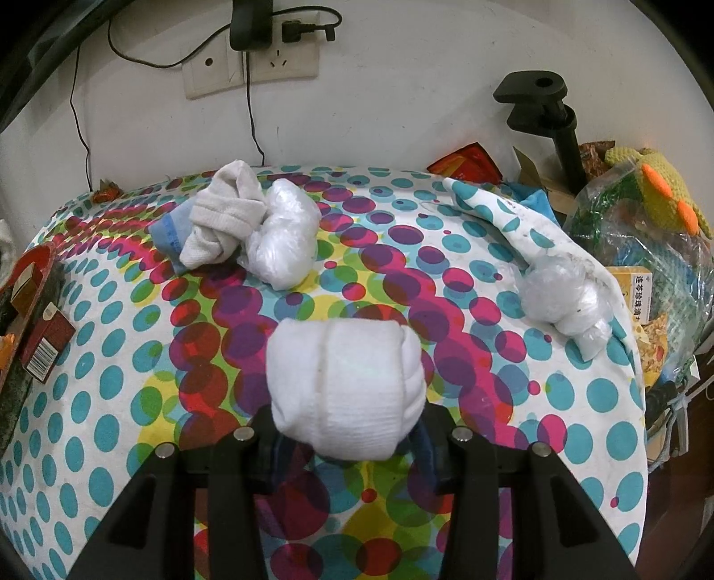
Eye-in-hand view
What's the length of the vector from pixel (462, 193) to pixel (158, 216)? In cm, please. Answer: Roughly 32.0 centimetres.
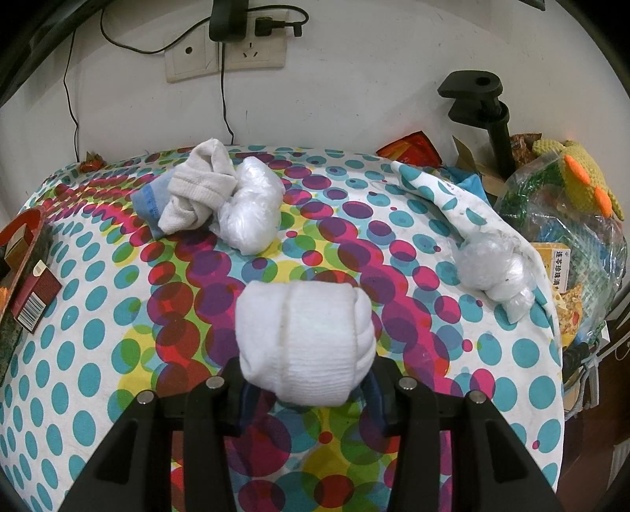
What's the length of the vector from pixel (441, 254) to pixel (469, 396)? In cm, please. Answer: Roughly 14.2 centimetres.
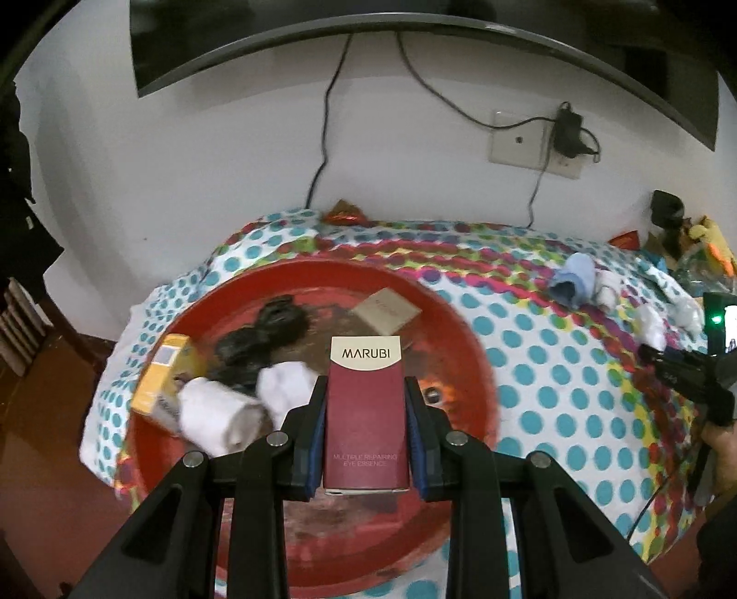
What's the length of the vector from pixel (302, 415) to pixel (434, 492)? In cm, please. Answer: Roughly 5.2 centimetres.
